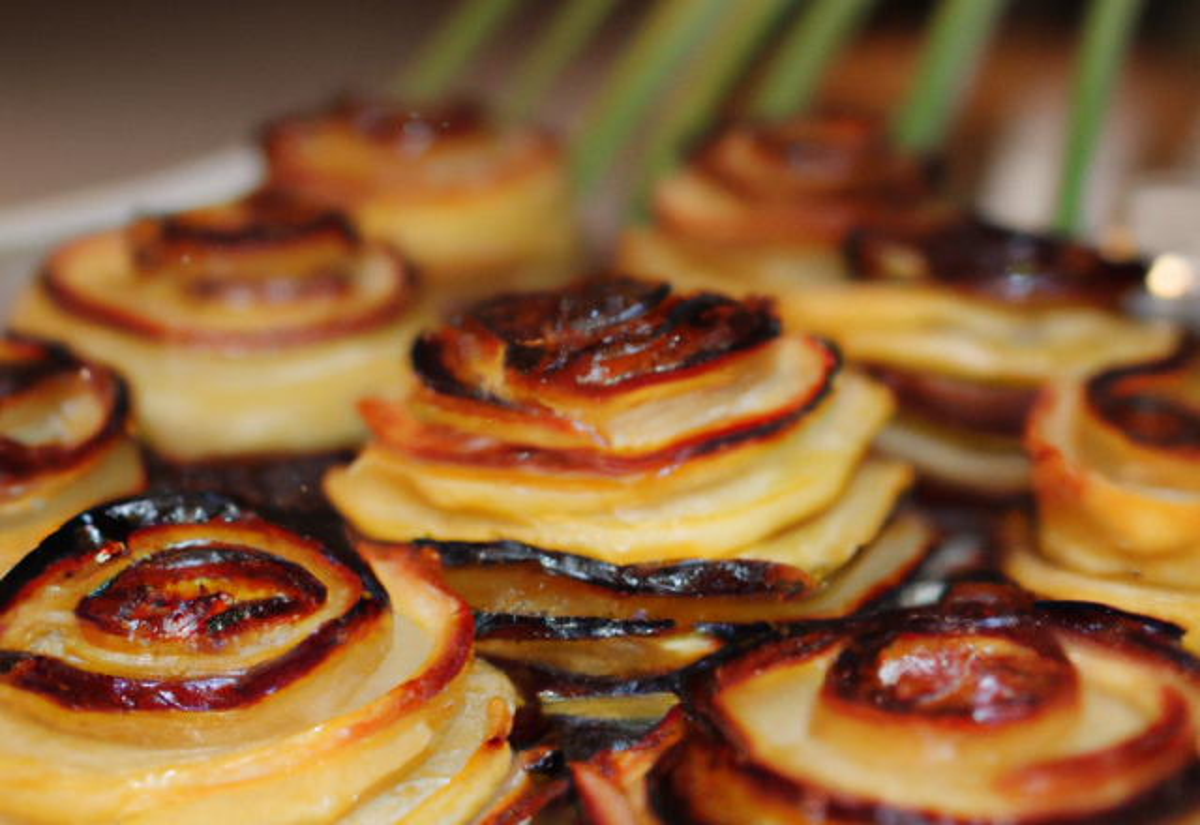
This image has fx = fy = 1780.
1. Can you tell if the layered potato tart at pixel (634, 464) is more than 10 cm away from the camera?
yes
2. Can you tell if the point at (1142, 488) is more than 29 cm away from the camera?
no
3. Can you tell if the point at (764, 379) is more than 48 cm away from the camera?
no
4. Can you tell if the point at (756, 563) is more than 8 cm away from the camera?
yes
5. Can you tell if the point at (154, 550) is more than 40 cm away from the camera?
no
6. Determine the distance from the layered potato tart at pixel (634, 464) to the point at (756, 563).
Close to 1.7 cm.
